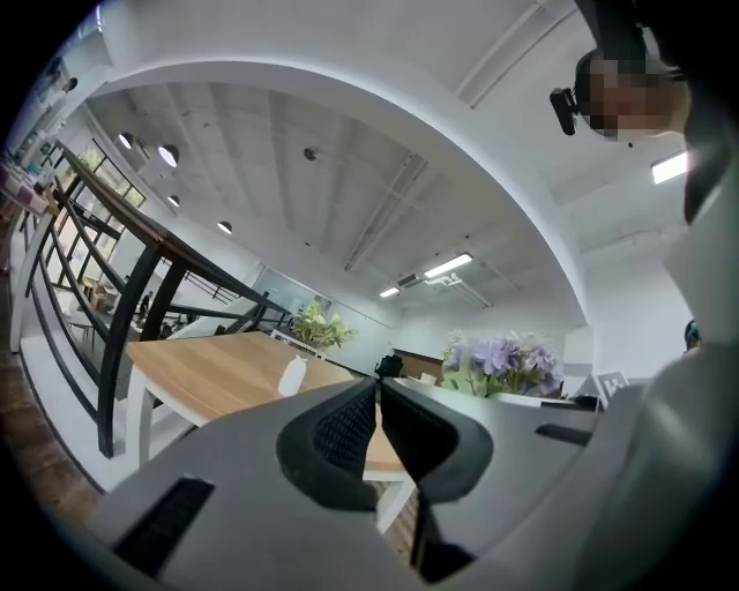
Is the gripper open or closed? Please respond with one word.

Closed

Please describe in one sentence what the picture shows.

A wide-angle view past a gripper shows a bright indoor space with a wooden table, a white bottle-like object, flowers, dark railings and a person whose face is blurred.

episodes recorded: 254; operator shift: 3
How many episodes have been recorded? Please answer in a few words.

254 episodes

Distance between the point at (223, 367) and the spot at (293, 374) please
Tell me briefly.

About 21 cm apart.

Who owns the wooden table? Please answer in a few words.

The photo cannot tell.

